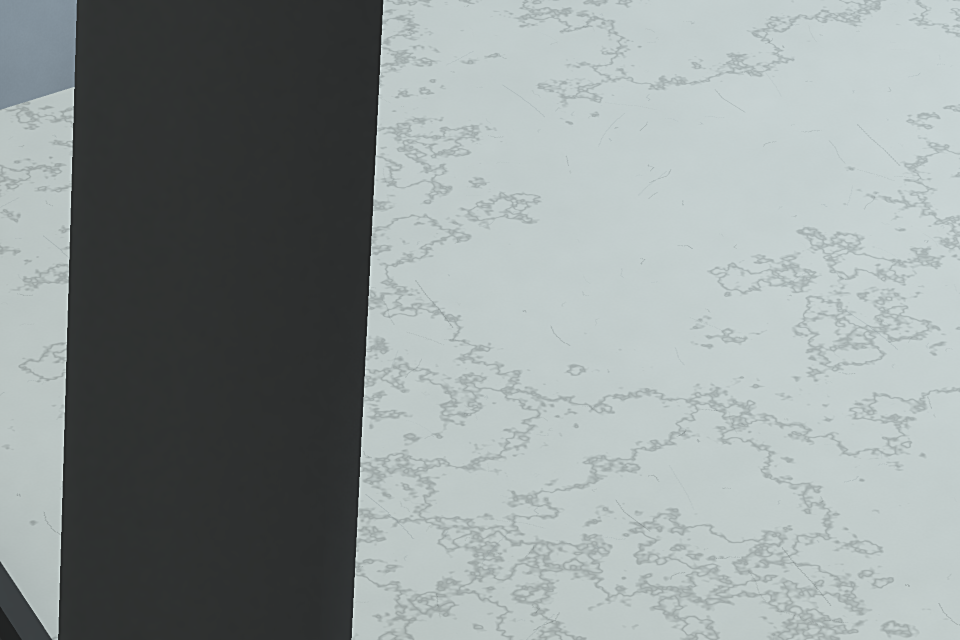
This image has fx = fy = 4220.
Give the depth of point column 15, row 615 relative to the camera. Approximately 118.3 cm.
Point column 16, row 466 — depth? About 127.8 cm from the camera.
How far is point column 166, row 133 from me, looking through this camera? Depth: 76.5 cm.
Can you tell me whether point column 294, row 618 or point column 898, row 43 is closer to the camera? I'd say point column 294, row 618.
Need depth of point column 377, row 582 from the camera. 122.8 cm, roughly.
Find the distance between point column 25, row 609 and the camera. It's roughly 118.6 cm from the lens.
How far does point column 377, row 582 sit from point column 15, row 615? Estimated: 11.0 cm.
